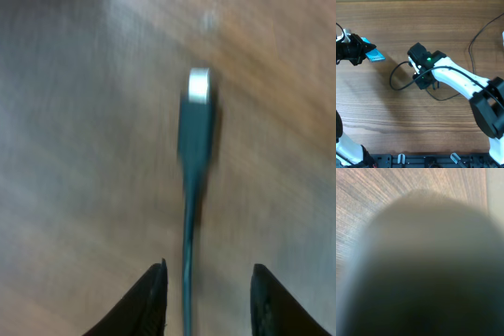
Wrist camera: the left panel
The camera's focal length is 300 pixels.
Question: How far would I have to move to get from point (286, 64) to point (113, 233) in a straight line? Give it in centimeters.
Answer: Roughly 9.4 cm

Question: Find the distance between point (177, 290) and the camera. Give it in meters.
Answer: Roughly 0.131 m

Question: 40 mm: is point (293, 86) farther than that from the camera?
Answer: Yes

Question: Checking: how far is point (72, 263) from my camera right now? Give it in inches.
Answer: Roughly 5.4 in

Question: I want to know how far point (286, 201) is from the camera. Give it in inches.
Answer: Roughly 4.4 in

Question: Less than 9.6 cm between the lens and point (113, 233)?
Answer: No

